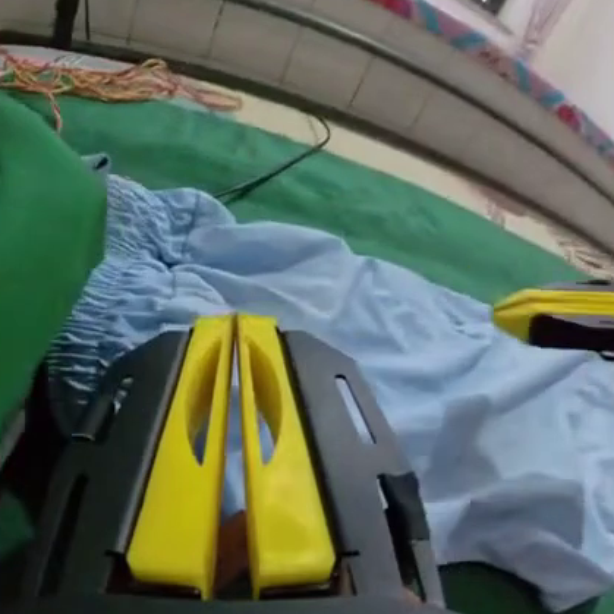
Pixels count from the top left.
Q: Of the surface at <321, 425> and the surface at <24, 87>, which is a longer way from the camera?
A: surface at <24, 87>
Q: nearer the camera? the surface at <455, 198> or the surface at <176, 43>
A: surface at <455, 198>
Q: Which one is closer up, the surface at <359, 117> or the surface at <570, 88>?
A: surface at <359, 117>
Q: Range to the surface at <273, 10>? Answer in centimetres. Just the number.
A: 100.8
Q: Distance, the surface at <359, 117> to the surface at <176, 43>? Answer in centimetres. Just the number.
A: 63.0
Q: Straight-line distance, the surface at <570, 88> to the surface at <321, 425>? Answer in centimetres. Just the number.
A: 408.5
